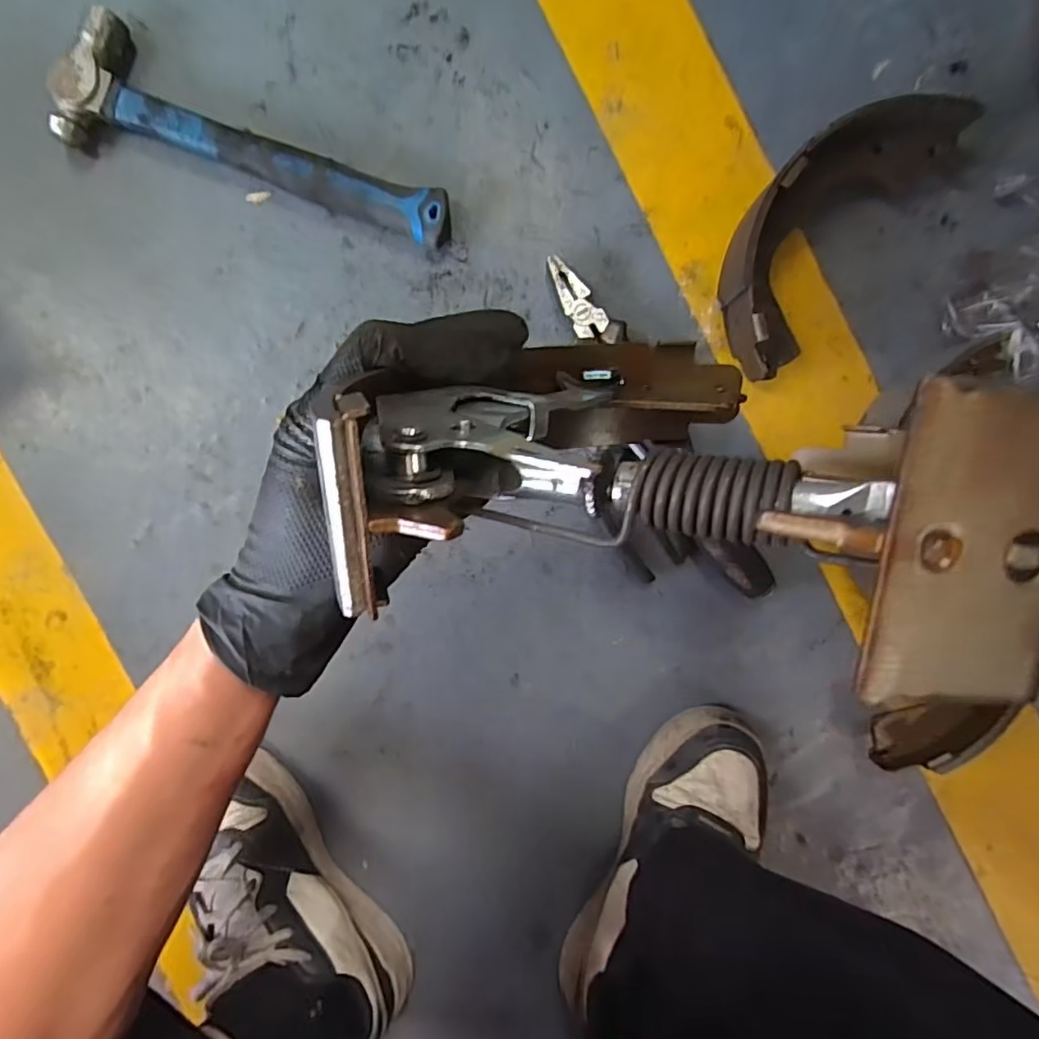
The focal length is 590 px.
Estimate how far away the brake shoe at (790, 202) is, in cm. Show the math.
Opposite edges: (964, 97), (748, 380)
Actual size parallel to the image plane ≈ 27.4 cm
Apparent size = √((964 - 748)² + (380 - 97)²) = 356 px
Distance from the camera = focal length × actual size / apparent size = 590 × 27.4 / 356 = 45.4 cm
